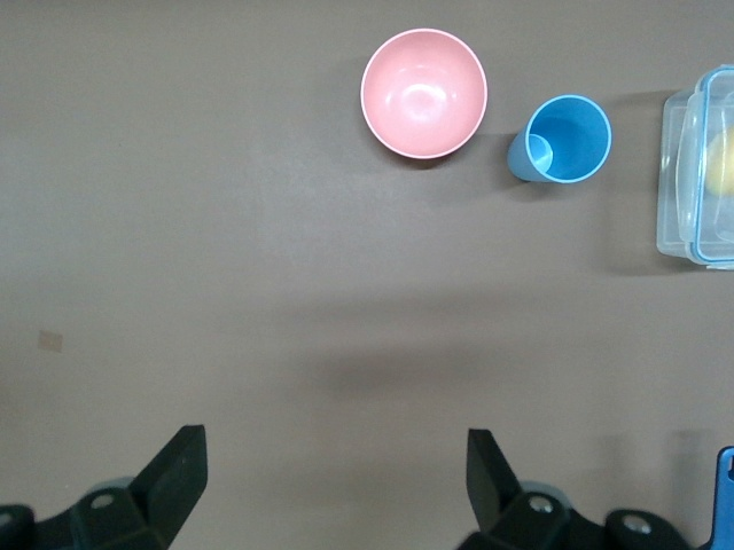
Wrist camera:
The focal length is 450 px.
pixel [266, 488] observed depth: 22.5 inches
pixel [48, 23] depth (from camera): 20.1 inches
pixel [377, 253] depth estimate: 21.2 inches
pixel [34, 248] distance from lens: 21.2 inches
distance from camera to pixel [275, 355]: 21.7 inches
true distance pixel [218, 291] to pixel [377, 253]: 7.9 inches
